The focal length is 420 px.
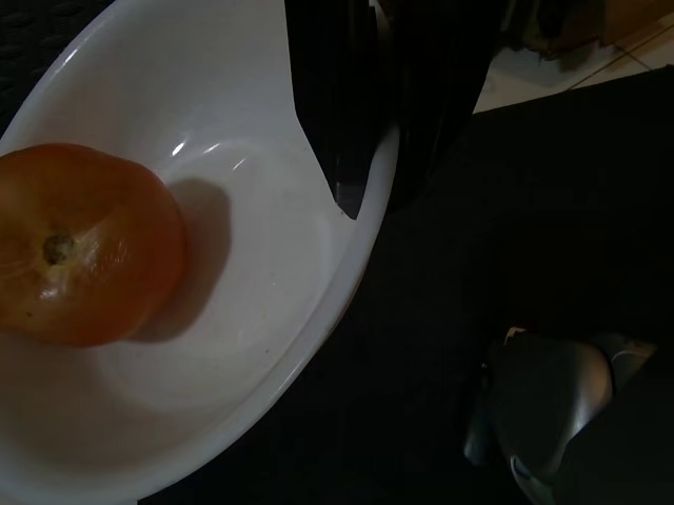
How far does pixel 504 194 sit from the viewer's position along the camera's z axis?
530 millimetres

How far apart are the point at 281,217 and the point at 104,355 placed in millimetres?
77

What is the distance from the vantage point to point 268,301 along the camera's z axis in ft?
0.446

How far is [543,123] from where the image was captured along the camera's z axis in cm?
54.9

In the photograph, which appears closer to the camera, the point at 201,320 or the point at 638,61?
the point at 201,320

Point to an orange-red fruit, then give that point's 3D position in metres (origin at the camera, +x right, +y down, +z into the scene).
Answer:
(84, 246), at (-0.071, -0.004, 0.117)

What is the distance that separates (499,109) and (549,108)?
0.062m

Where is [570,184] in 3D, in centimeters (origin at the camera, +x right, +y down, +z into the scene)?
(28.7, -9.6, 51.7)

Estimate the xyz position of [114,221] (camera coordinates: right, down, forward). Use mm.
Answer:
(-64, -12, 121)

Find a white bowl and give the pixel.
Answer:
[242, 347]

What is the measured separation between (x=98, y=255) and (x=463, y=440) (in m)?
0.457

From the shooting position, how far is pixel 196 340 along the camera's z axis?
0.140 metres

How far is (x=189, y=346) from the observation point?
5.51 inches

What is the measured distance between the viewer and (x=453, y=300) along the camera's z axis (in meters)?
0.507

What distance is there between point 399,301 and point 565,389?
0.272m

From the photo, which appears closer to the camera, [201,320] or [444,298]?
[201,320]

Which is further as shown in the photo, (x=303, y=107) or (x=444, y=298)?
(x=444, y=298)

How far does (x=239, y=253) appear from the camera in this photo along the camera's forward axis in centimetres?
14.2

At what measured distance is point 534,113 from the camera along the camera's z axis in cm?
55.5
